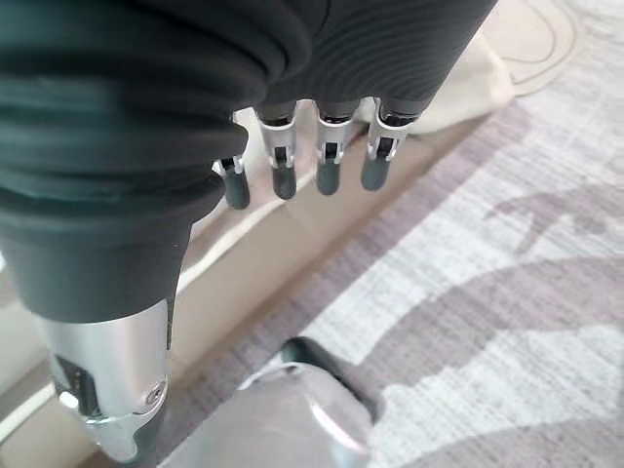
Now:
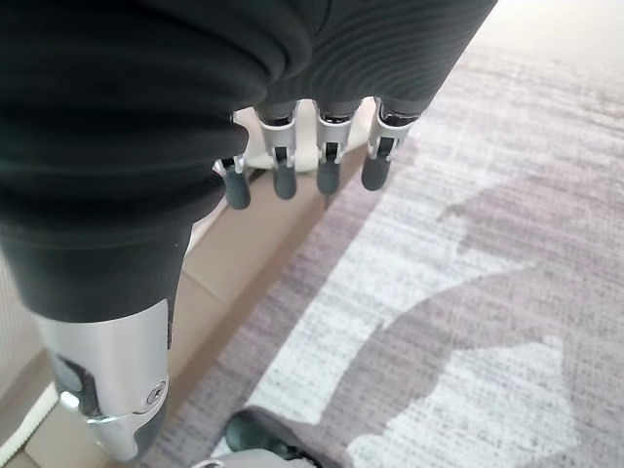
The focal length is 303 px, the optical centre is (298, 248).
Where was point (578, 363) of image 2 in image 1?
out of view
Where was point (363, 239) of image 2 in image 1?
[443, 212]
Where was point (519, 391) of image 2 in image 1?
[561, 391]
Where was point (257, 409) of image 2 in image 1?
[310, 340]
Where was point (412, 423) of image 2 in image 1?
[448, 389]
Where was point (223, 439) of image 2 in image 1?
[280, 353]
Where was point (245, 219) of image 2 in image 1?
[349, 173]
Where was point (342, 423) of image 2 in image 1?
[383, 371]
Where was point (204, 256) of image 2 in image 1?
[307, 201]
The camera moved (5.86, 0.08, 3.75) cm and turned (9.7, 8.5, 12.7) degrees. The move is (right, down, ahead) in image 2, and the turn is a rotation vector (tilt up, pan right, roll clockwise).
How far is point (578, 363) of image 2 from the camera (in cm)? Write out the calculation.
In image 1: out of view, so can't triangulate
Depth ≈ 52.0 cm
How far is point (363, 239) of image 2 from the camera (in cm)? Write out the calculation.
In image 1: (443, 212)
Lens distortion: small
Without the rotation = (443, 212) rotated by (-9.7, -8.5, -12.7) degrees = (385, 240)
Parallax in x = 385 - 363 = 22 px
Pixels from centre = 385 - 298 = 87 px
Depth = (focal length * move right - pixels from centre * move ahead) / parallax = (303 * 5.86 - 87 * 3.75) / 22 = (1775.58 - 326.25) / 22 = 1449.33 / 22 = 65.9 cm
